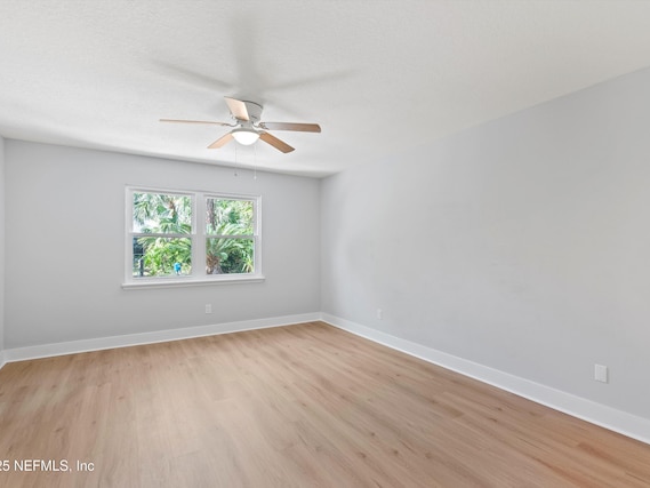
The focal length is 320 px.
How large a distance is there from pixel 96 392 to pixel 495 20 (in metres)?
3.97

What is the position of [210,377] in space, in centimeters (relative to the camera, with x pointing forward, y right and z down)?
(316, -111, 130)

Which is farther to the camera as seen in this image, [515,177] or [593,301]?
[515,177]

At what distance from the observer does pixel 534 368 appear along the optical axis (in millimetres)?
2655

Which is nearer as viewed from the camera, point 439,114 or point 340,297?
point 439,114

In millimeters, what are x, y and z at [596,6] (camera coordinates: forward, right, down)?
(1556, 1349, -1178)

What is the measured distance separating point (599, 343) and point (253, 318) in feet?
13.7

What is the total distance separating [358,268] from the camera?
4.72 meters

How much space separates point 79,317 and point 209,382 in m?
2.11

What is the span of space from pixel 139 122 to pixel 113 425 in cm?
259

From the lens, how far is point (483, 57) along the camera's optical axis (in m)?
2.00

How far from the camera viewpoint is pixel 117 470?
1854 millimetres

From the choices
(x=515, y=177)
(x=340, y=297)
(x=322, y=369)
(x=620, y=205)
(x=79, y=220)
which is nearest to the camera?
(x=620, y=205)

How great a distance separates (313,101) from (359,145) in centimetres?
126

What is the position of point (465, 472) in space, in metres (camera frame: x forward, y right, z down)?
(1.81, 0.80, 1.30)

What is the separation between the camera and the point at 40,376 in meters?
3.22

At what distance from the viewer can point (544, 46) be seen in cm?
187

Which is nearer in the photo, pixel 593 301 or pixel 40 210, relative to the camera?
pixel 593 301

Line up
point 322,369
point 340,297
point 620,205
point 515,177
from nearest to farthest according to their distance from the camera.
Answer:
point 620,205 < point 515,177 < point 322,369 < point 340,297

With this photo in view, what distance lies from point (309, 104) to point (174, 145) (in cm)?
198

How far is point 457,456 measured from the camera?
6.38 feet

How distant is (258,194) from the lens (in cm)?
512

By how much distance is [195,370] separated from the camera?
3.34 meters
